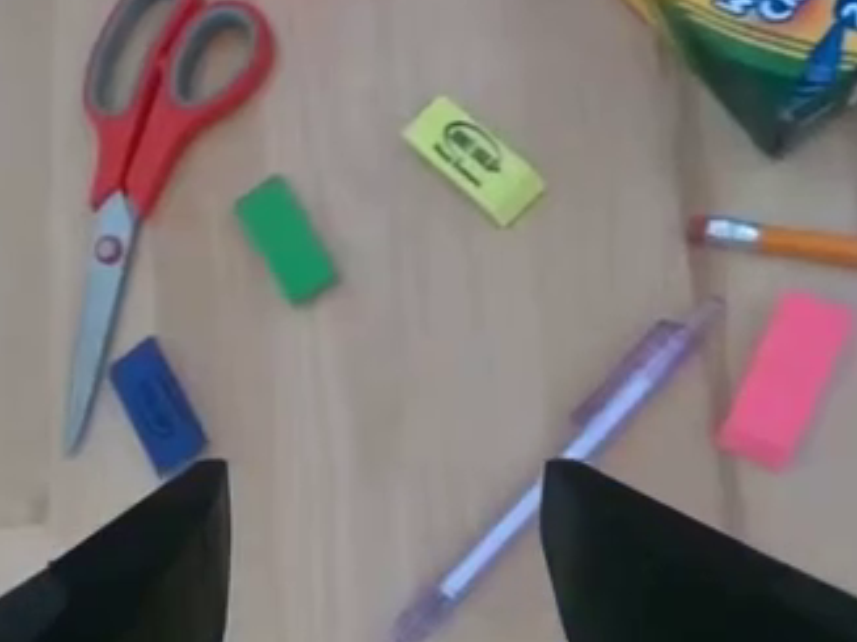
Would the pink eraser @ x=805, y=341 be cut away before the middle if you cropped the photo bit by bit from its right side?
Yes

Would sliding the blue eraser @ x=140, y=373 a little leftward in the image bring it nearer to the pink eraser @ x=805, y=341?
No

